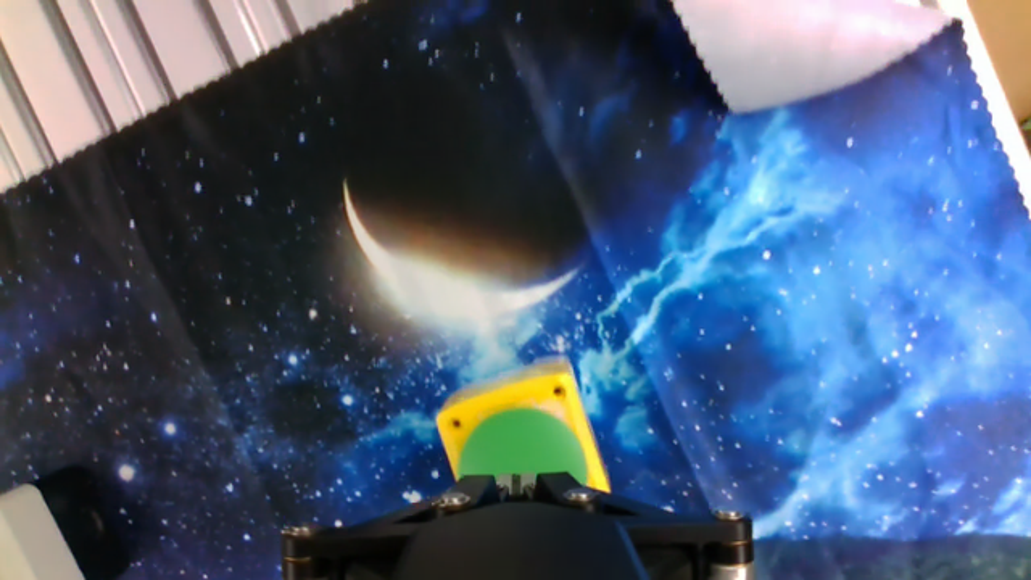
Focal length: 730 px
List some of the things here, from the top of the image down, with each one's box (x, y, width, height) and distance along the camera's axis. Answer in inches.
1. galaxy print cloth: [0, 0, 1031, 580], 16.4 in
2. yellow green block: [437, 359, 174, 132], 12.9 in
3. white black device: [0, 467, 129, 113], 15.3 in

